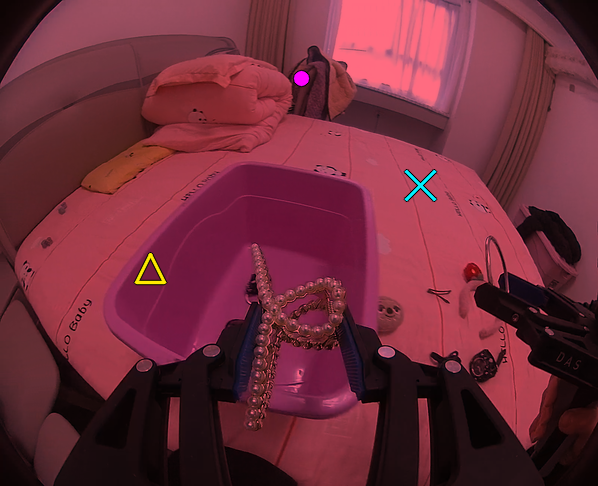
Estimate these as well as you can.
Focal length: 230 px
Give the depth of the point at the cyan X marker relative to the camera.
87.4 cm.
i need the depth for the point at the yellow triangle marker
22.2 cm.
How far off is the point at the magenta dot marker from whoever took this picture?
130.2 cm.
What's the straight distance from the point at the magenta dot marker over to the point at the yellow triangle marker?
166.2 cm.
